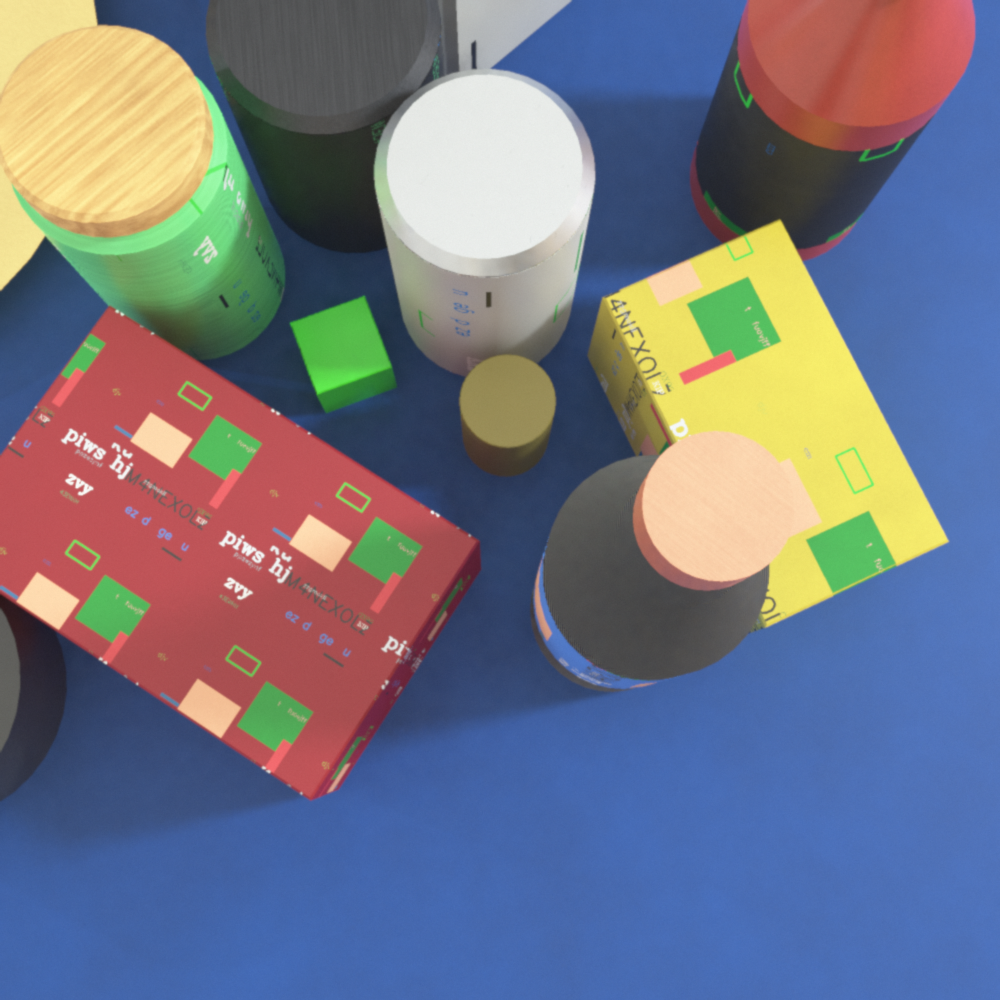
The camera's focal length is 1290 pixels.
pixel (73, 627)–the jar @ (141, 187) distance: 13.8 cm
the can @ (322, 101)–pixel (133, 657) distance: 18.2 cm
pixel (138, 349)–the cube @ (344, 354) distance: 7.8 cm
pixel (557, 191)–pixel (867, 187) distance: 12.7 cm
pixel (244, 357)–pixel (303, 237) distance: 5.2 cm
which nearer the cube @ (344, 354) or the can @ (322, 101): the can
